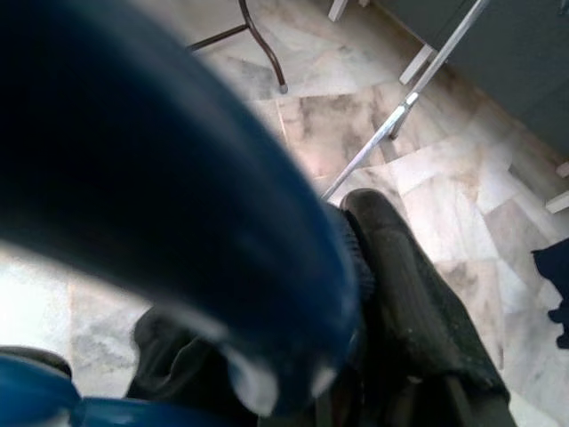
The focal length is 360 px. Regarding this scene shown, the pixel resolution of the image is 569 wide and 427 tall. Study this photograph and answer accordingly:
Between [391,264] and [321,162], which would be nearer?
[391,264]

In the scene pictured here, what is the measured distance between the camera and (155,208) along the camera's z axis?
50 millimetres

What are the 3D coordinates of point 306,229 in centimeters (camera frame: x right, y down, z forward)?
(0.4, 0.3, 6.1)

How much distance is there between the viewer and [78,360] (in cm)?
70.6

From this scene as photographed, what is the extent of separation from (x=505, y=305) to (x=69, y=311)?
113.9cm

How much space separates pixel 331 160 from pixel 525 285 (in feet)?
2.363

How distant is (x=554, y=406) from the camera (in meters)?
0.950

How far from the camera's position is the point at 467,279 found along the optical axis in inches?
41.41

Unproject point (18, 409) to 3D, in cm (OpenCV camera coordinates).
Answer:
(-6.1, 4.6, 8.3)

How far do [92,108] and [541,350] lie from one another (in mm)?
1300

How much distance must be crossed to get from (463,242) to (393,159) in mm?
338

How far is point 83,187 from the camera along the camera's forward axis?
0.047m

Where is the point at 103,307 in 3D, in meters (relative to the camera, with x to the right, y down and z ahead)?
(-0.382, 0.207, 0.757)

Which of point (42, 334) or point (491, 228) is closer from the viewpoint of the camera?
point (42, 334)

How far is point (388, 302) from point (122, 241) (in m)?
0.044

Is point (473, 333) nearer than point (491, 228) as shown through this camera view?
Yes

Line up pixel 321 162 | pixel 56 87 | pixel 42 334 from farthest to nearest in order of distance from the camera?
pixel 321 162 > pixel 42 334 > pixel 56 87

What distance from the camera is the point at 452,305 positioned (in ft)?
0.208

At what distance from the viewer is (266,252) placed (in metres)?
0.057

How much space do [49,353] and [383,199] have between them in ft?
0.488

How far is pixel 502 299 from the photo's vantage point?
106.0 centimetres

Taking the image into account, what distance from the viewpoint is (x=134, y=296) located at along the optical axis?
0.202ft

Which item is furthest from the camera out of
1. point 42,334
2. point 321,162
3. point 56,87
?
point 321,162
